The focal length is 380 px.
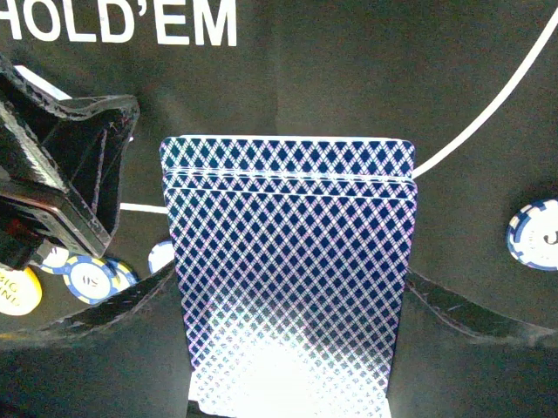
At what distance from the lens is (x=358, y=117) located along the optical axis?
0.19 m

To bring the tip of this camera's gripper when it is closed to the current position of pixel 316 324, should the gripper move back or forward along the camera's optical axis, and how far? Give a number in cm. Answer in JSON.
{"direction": "back", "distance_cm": 4.3}

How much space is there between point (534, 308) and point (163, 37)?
0.841ft

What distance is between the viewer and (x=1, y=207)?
142 mm

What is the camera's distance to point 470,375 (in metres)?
0.06

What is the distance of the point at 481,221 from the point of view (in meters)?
0.20

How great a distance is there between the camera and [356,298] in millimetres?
102

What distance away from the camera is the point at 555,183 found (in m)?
0.19

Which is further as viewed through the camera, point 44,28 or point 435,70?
point 44,28

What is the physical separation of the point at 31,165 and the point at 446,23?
17.7cm

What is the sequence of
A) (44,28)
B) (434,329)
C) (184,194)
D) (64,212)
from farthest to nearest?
(44,28) → (64,212) → (184,194) → (434,329)

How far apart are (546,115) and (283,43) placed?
13.2cm

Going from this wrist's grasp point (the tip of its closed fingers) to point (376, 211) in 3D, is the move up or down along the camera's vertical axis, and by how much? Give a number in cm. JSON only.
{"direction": "up", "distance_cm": 1.8}

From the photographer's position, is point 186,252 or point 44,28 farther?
point 44,28

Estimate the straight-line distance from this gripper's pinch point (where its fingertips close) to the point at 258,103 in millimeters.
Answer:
88

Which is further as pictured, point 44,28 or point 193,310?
point 44,28

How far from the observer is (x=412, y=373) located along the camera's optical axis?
92mm

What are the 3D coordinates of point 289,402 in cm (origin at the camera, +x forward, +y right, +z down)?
(12.0, 0.4, 6.3)

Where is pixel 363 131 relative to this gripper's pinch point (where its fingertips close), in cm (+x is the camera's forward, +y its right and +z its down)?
(4.4, 4.1, -5.8)

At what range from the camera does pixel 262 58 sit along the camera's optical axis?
0.19m

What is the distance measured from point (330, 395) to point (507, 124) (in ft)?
0.50

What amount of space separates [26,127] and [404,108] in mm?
158

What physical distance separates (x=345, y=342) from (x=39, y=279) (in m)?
0.25

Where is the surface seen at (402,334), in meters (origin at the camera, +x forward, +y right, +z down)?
(0.100, 0.033, 0.034)

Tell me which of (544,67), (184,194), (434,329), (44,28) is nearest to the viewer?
(434,329)

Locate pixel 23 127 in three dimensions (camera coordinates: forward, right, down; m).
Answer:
(0.102, -0.069, -0.022)

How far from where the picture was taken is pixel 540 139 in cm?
18.0
